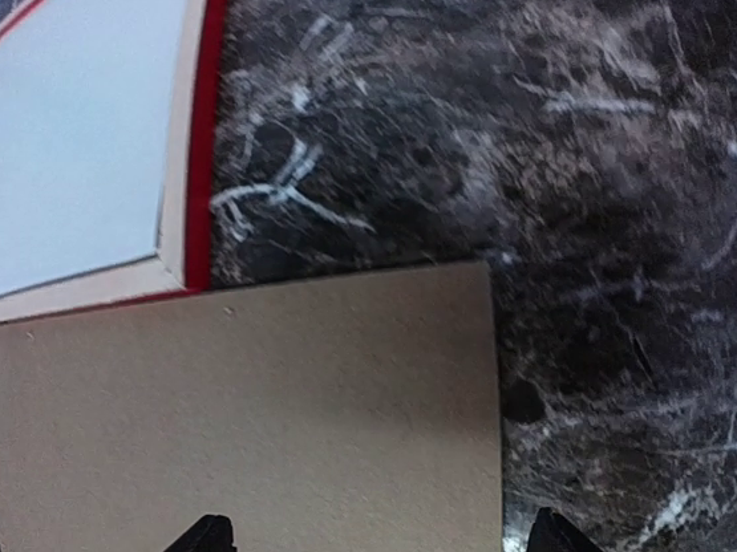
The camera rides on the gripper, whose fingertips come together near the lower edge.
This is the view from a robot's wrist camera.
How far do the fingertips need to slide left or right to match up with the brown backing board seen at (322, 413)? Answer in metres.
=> 0.025 metres to the left
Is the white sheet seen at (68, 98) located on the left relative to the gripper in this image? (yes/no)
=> Yes
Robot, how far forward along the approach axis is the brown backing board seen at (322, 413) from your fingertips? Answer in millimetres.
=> 85 millimetres
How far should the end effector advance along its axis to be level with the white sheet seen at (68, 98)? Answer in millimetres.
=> 230 millimetres
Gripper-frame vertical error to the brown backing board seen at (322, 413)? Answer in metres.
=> 0.030 metres down
